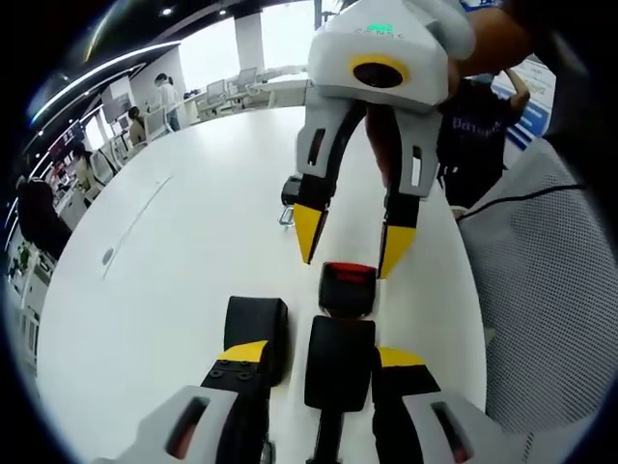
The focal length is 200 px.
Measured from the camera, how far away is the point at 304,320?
0.597 ft

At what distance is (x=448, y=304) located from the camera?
18.3cm

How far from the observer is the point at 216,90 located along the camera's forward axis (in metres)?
2.37

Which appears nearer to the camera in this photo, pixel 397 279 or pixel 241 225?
pixel 397 279

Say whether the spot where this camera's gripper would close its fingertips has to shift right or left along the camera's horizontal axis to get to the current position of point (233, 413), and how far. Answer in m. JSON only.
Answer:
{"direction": "left", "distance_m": 0.031}

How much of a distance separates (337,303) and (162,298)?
0.21 m

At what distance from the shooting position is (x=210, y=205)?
28.4cm

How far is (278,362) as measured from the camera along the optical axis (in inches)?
5.89

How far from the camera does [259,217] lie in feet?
0.86

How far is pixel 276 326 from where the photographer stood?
0.15m

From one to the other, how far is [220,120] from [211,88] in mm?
3150

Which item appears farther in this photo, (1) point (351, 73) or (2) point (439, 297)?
(2) point (439, 297)

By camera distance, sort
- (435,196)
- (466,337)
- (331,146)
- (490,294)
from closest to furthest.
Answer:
1. (331,146)
2. (466,337)
3. (490,294)
4. (435,196)

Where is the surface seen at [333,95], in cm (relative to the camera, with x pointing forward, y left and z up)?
(11.0, -1.0, 10.2)

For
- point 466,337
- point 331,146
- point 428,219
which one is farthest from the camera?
point 428,219

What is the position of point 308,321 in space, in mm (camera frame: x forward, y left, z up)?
(182, 10, -69)

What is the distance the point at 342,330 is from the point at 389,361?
66 millimetres

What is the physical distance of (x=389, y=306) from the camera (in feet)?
0.61

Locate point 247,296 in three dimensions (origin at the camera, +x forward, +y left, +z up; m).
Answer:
(0.197, 0.073, -0.050)

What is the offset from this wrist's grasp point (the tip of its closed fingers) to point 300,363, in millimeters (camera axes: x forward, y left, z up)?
(43, 19, -43)

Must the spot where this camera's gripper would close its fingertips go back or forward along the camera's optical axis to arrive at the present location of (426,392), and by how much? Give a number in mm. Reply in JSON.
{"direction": "back", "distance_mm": 62}

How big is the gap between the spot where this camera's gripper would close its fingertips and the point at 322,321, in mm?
36

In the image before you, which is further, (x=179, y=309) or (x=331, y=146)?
(x=179, y=309)

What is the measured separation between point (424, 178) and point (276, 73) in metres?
3.54

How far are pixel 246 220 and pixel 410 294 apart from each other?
218 mm

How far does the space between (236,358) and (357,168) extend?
1.068ft

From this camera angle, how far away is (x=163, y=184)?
346 mm
